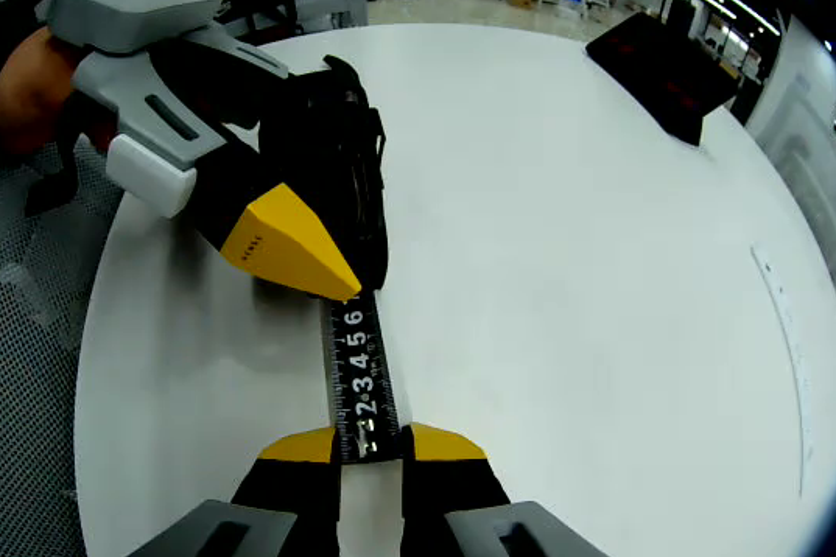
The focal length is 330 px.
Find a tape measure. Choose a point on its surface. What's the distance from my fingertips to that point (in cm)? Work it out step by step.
Where the fingertips would meet: pixel (381, 412), depth ≈ 12.5 cm
Tape measure: pixel (366, 423), depth ≈ 10.7 cm
Forward = object depth − fingertip depth = 10.7 − 12.5 = -1.8 cm
Right of the fingertips ≈ -0.6 cm
Down from the fingertips ≈ -0.5 cm
Total distance = √(forward² + right² + down²) = √((-1.8)² + (-0.6)² + (-0.5)²) = 2.0 cm
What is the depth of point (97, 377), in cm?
13.3
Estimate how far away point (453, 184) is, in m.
0.19
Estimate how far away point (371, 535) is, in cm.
10.1
